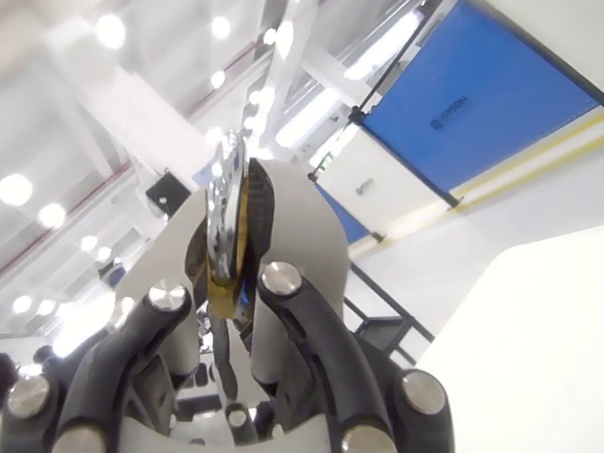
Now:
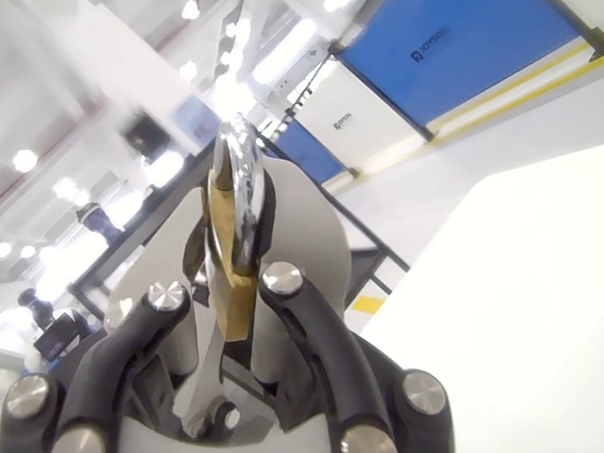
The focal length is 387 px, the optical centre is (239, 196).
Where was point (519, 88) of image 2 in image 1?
[542, 155]
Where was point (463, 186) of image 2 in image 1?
[490, 254]
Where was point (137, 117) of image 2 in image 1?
[162, 177]
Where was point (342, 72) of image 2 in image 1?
[363, 138]
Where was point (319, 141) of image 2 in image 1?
[342, 205]
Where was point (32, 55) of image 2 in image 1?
[68, 118]
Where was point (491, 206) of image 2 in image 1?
[512, 278]
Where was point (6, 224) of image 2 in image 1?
[28, 277]
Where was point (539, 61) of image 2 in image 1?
[560, 129]
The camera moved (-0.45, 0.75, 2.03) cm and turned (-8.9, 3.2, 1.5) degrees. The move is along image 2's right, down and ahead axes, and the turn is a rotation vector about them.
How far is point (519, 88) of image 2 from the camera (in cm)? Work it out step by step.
In image 1: (542, 155)
Lens distortion: too large to triangulate
Estimated depth: about 250.6 cm
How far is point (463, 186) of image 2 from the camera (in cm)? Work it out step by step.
In image 1: (490, 254)
Lens distortion: too large to triangulate
Estimated depth: about 228.3 cm
